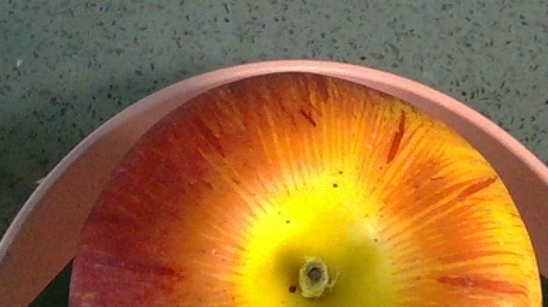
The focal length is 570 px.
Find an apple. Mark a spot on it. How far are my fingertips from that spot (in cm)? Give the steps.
Where the fingertips would meet: pixel (280, 248), depth: about 10.2 cm
Apple: pixel (305, 283), depth: about 7.0 cm
Forward = object depth - fingertip depth = 7.0 - 10.2 = -3.2 cm
Right of the fingertips: about 0.0 cm
Down from the fingertips: about -0.2 cm
Distance = sqrt(forward^2 + right^2 + down^2) = sqrt((-3.2)^2 + 0.0^2 + (-0.2)^2) = 3.2 cm
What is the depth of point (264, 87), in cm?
7.9
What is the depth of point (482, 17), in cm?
20.1
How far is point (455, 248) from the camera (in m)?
0.070
